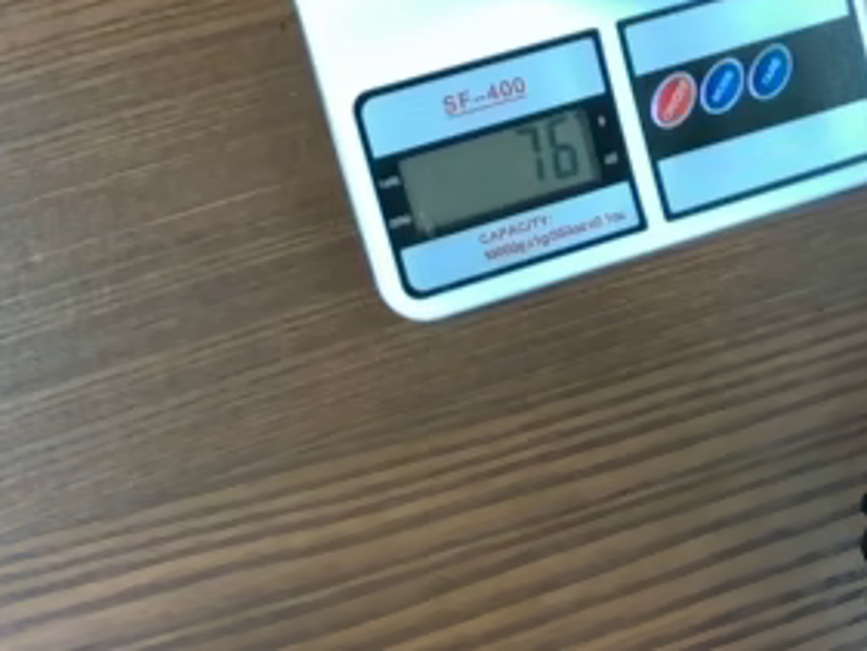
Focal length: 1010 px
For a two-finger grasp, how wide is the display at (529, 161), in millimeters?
19 mm
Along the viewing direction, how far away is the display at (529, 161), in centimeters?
It's about 26.4 cm away.
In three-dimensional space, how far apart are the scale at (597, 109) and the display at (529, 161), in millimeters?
approx 23 mm
